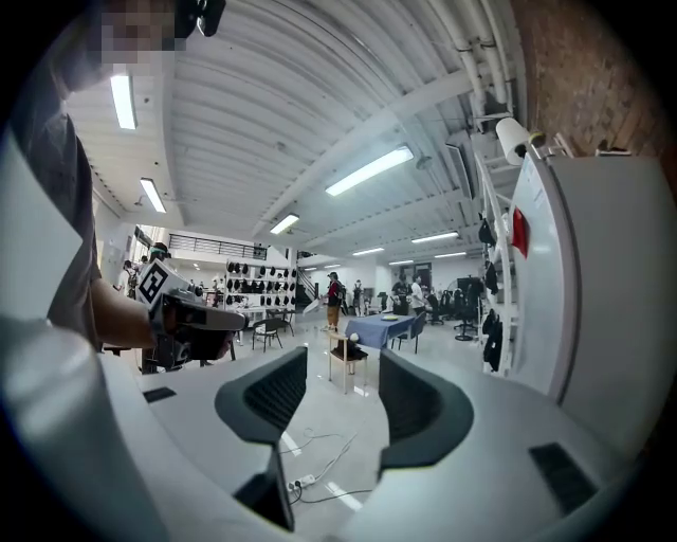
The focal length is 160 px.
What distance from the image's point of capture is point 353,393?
1566mm

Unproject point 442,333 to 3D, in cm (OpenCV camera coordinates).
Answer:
(260.0, 159.5, 360.6)

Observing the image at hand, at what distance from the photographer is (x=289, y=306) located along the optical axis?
468.4cm

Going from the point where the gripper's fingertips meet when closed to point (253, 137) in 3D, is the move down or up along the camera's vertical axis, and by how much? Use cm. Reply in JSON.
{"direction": "up", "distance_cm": 165.2}

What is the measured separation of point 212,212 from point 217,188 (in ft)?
3.77

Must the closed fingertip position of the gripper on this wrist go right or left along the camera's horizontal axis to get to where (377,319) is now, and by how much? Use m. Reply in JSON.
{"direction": "right", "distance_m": 0.482}

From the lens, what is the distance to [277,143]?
1570mm

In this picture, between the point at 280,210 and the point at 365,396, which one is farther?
the point at 280,210

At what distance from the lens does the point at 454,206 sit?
283.0cm

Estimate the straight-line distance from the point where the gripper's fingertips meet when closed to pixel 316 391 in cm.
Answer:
202.1

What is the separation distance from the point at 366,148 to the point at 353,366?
291.1 cm

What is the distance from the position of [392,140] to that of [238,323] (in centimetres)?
224.8

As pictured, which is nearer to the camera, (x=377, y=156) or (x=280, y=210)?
(x=377, y=156)

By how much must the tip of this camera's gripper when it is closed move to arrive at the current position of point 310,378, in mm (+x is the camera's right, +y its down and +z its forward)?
(-416, 1359, 1780)

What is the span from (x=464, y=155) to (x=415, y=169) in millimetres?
809

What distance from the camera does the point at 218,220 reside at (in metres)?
3.51

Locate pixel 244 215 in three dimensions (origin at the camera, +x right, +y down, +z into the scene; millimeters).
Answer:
(-2333, -1367, 3378)

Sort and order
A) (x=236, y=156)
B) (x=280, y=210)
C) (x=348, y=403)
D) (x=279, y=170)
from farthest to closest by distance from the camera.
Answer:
(x=280, y=210) > (x=279, y=170) > (x=236, y=156) > (x=348, y=403)

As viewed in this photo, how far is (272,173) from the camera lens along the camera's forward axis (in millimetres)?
2103

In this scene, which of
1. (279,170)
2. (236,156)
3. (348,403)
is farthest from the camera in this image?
(279,170)

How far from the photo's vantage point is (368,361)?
2.41 m

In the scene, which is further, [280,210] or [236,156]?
[280,210]

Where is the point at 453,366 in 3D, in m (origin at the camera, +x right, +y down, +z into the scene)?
(1.674, 1.424, 1.924)

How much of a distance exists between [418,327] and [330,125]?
297.1cm

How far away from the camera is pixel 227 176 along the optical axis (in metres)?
2.01

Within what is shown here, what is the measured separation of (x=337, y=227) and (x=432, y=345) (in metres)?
3.68

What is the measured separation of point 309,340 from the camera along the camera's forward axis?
3.48 meters
